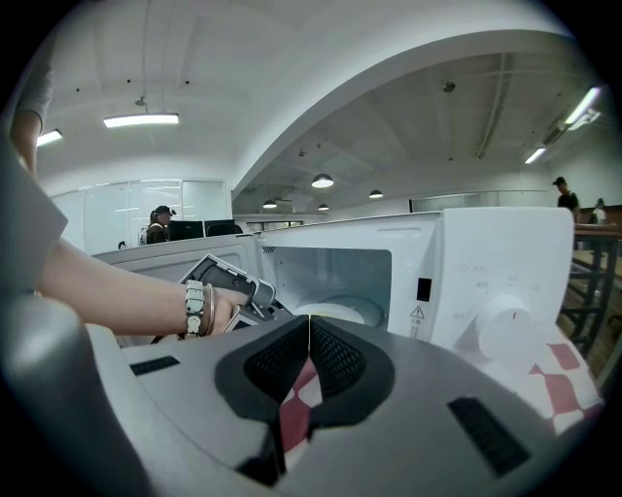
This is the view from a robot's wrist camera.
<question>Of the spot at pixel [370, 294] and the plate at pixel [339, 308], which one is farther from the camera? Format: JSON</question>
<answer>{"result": "spot at pixel [370, 294]"}</answer>
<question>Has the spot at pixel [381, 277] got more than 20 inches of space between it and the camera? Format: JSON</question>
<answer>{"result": false}</answer>
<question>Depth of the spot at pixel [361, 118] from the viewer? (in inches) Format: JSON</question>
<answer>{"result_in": 97.2}</answer>
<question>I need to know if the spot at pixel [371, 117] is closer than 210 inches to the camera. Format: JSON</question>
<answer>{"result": true}</answer>
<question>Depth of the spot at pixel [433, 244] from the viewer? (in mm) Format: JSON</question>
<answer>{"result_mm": 100}</answer>
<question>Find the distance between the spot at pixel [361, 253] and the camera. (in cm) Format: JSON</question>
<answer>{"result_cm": 44.5}</answer>
